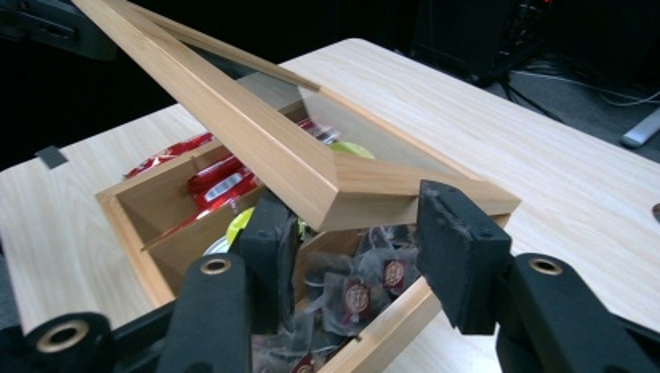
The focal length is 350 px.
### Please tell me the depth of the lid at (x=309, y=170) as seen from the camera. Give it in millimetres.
82

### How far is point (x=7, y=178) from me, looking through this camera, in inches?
15.6

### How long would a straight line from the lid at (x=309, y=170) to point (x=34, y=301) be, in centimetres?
33.7

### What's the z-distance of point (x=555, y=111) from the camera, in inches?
63.9

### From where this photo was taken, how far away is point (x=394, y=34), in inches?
65.5

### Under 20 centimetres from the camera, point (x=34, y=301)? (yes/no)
no

